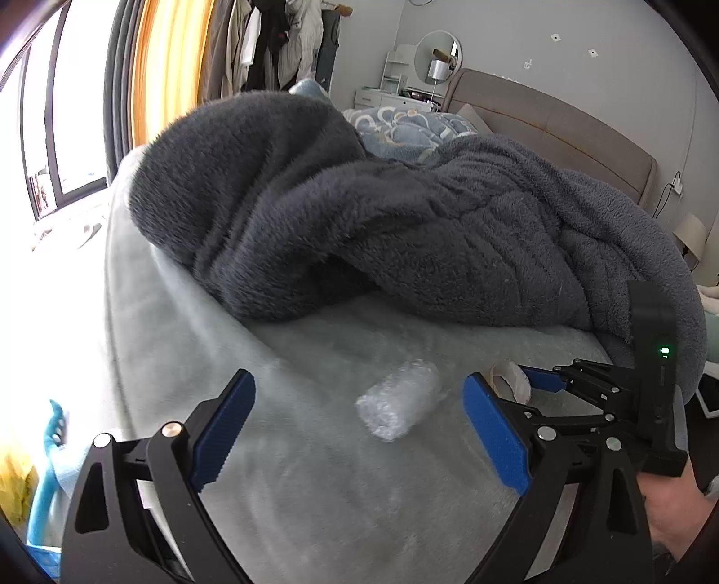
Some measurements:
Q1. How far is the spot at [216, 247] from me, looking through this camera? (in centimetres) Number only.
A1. 20.1

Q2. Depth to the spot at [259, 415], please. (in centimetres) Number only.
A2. 15.4

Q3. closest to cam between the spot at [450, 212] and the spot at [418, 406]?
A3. spot at [418, 406]

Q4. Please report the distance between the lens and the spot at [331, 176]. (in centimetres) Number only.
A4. 17.6

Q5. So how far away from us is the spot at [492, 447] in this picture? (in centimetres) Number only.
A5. 8.0

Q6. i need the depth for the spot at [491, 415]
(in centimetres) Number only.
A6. 8.6

